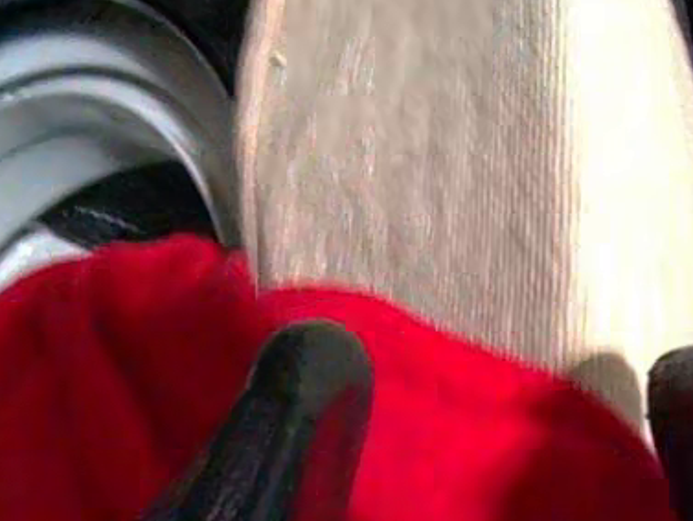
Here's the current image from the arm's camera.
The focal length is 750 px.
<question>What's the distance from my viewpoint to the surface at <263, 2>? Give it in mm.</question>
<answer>About 263 mm</answer>
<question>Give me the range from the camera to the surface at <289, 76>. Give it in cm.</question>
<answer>About 23.4 cm</answer>
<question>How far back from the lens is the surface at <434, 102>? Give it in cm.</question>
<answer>About 17.0 cm</answer>
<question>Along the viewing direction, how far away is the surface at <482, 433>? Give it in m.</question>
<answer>About 0.110 m</answer>
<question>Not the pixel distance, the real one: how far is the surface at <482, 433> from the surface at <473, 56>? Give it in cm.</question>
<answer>About 9.2 cm</answer>
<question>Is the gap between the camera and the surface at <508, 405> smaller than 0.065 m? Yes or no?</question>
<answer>No</answer>
